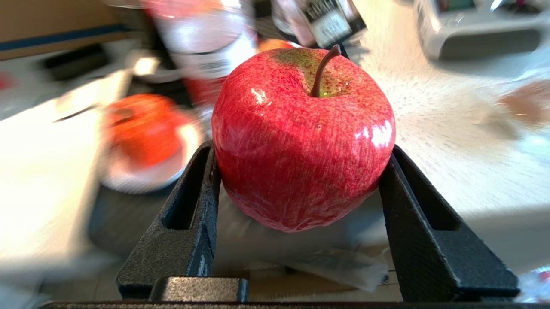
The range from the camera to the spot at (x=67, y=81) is 43.0 centimetres.
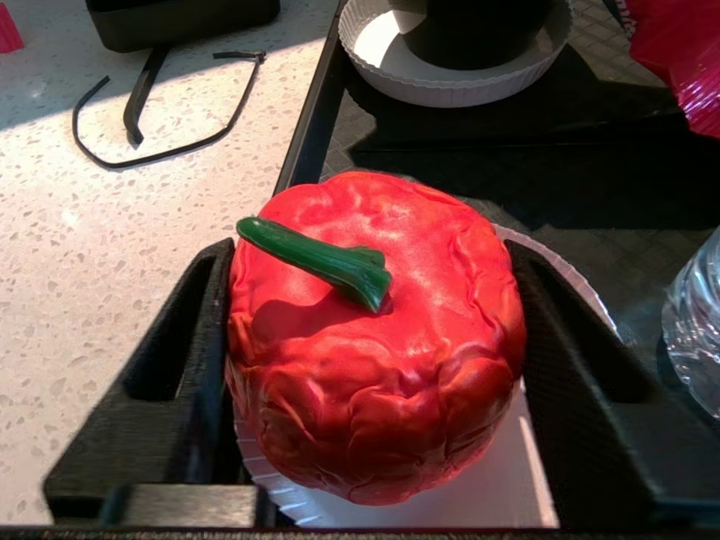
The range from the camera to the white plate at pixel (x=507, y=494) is 12.3 centimetres.
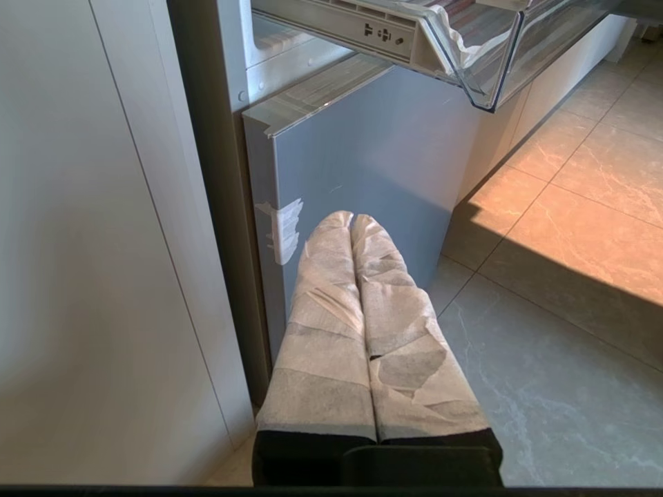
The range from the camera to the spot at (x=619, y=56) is 240.4 centimetres.
